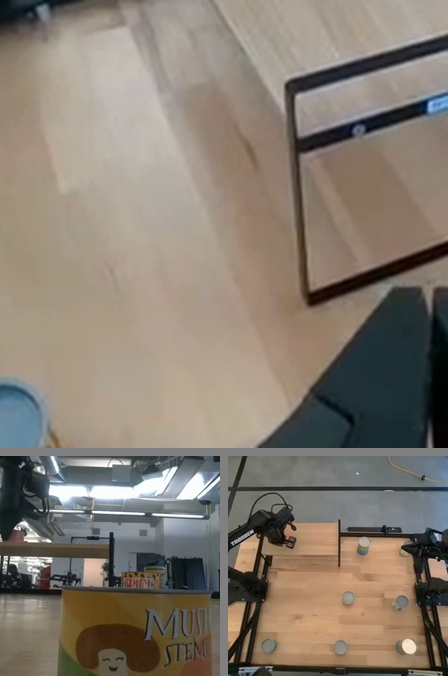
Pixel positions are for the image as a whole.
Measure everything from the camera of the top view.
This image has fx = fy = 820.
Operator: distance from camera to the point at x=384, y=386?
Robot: Estimated at 7.4 centimeters.
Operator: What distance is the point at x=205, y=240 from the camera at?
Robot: I'd say 57.6 centimeters.
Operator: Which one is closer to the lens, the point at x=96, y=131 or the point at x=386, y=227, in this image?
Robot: The point at x=386, y=227 sits closer.
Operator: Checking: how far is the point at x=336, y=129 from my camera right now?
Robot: Maybe 42.4 centimeters.
